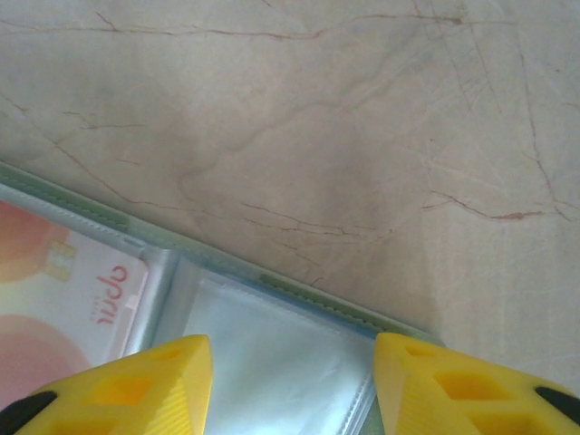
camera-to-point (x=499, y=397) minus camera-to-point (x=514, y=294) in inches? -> -1.4in.
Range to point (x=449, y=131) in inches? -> 3.8in.
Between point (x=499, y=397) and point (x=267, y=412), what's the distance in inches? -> 2.6in.
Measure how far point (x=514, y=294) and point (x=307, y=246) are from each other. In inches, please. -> 2.3in.
